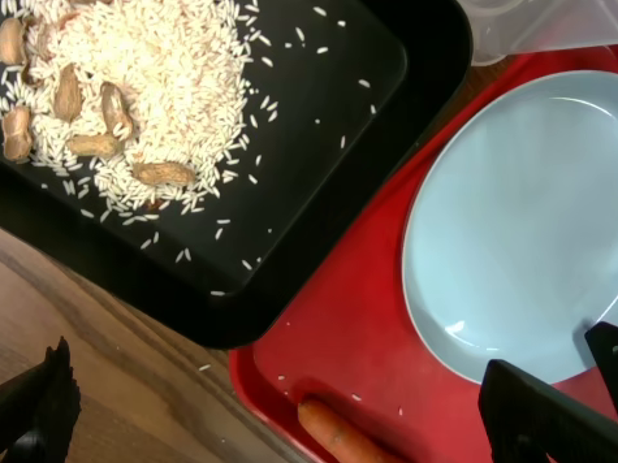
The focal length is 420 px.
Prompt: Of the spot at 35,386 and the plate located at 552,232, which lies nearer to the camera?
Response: The spot at 35,386

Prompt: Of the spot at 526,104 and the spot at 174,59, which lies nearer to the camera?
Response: The spot at 174,59

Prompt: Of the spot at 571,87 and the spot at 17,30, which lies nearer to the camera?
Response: The spot at 17,30

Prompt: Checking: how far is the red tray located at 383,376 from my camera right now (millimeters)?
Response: 269 millimeters

